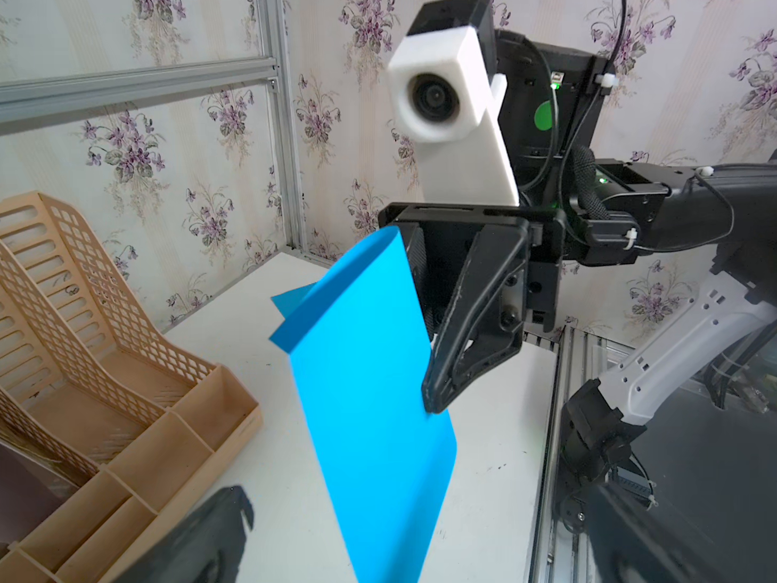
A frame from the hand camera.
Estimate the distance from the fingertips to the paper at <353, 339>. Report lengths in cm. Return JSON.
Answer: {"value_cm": 4.4}
